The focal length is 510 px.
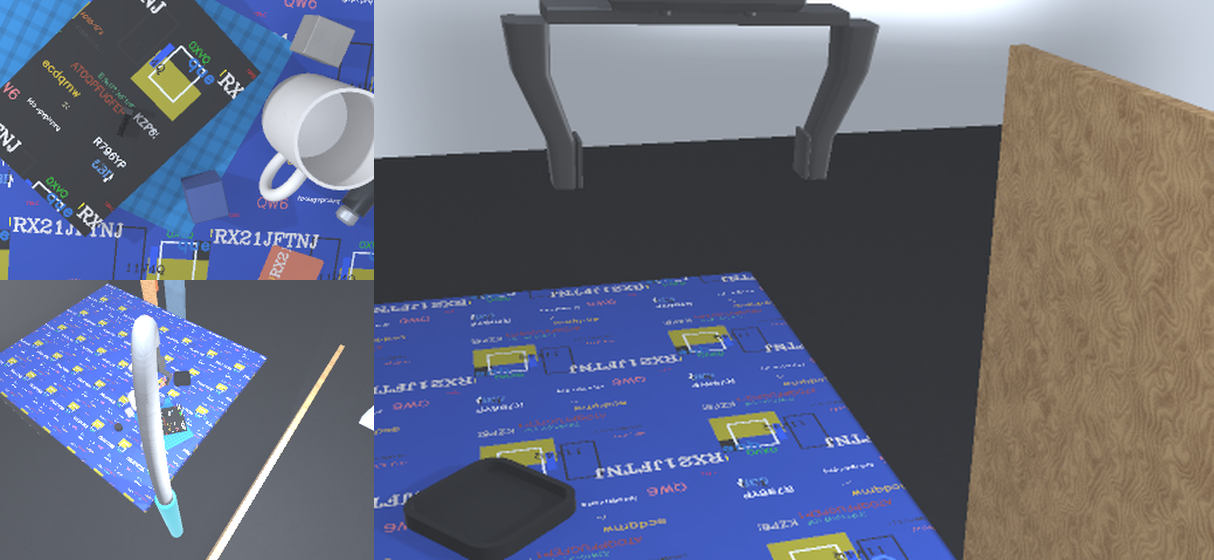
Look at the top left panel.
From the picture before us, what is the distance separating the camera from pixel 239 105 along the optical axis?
46.5cm

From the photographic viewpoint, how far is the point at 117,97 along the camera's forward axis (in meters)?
0.421

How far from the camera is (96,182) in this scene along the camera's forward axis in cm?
43.7

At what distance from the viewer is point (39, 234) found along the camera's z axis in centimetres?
46.7

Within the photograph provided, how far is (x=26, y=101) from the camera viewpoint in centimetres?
40.9
